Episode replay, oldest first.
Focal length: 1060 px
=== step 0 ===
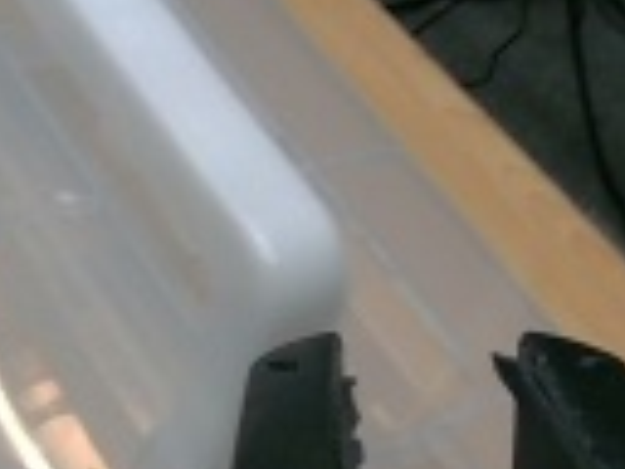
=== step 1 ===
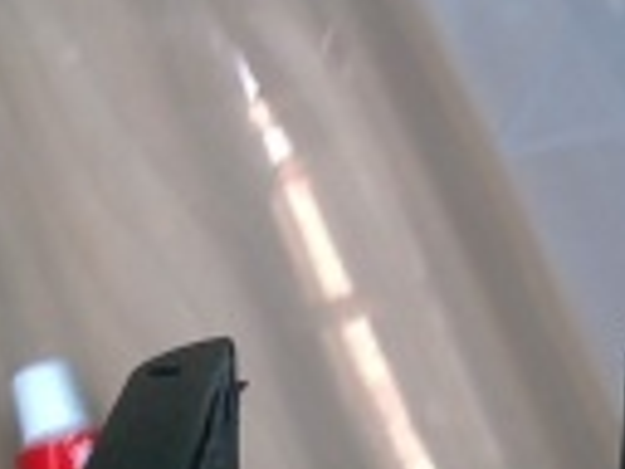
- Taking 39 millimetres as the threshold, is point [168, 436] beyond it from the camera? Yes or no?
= Yes
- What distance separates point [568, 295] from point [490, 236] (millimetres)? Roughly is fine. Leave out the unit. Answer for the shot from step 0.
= 44
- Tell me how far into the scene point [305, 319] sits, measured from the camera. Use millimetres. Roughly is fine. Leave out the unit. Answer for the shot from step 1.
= 267
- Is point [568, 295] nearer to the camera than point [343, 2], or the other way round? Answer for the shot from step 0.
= point [568, 295]
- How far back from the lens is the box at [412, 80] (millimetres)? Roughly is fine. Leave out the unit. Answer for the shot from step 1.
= 307
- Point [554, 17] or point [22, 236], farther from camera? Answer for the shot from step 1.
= point [554, 17]
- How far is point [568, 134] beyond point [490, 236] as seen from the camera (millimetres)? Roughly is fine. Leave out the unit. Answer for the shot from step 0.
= 1119
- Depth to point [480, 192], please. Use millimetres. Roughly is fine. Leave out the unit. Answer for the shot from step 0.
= 501
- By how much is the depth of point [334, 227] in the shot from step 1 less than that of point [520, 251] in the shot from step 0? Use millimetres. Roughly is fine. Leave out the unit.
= 202
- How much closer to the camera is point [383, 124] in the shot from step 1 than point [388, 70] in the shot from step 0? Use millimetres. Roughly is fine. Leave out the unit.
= 238
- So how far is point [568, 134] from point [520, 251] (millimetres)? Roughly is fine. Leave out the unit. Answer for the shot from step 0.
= 1168
